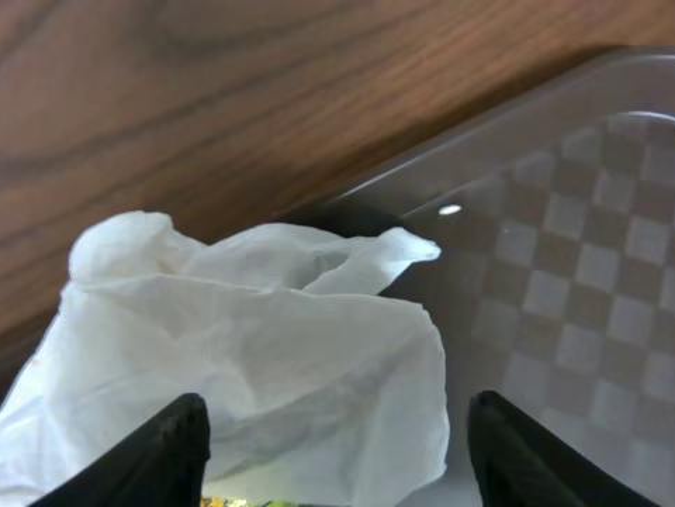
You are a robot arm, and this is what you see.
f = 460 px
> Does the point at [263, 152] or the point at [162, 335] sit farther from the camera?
As for the point at [263, 152] and the point at [162, 335], the farther away is the point at [263, 152].
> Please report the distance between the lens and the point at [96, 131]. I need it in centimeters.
The scene depth at the point at [96, 131] is 15.6 centimeters.
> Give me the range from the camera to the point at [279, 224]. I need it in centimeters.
The point at [279, 224] is at a depth of 12.0 centimeters.
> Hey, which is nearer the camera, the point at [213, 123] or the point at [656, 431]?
Between the point at [656, 431] and the point at [213, 123], the nearer to the camera turns out to be the point at [656, 431].
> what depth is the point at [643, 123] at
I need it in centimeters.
Along the camera's viewing axis, the point at [643, 123] is 14.2 centimeters out.
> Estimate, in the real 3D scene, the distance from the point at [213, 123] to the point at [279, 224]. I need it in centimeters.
A string stretched from the point at [213, 123] to the point at [279, 224] would measure 5.7 centimeters.
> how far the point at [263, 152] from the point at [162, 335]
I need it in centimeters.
In the real scene, the point at [263, 152] and the point at [162, 335] are separated by 7.0 centimeters, point to point.
